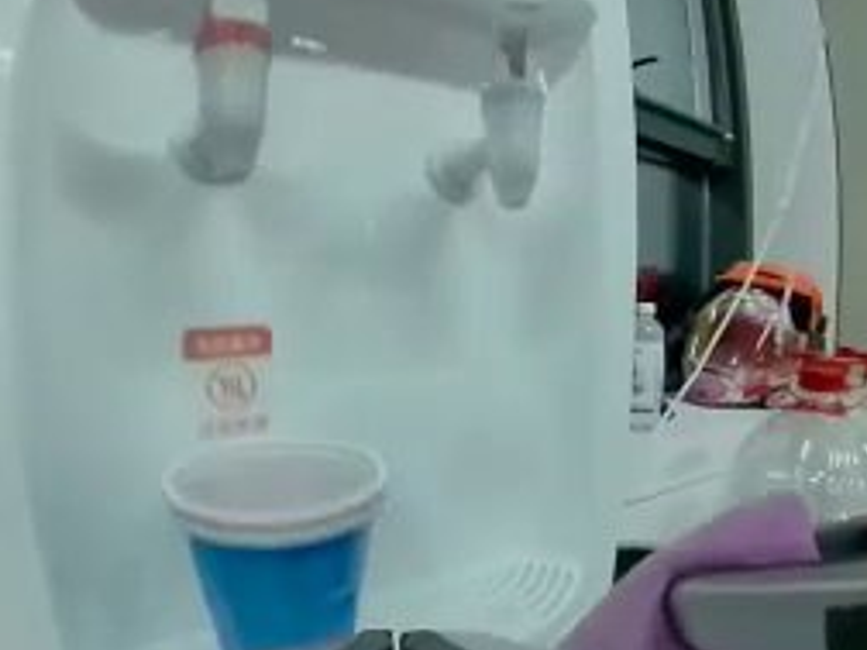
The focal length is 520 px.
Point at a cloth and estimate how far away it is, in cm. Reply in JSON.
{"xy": [727, 555], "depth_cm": 15.4}
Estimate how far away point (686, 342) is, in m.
1.149
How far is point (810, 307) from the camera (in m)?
1.021
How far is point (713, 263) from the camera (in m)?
1.287
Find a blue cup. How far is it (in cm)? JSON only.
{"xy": [273, 548], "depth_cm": 14.1}
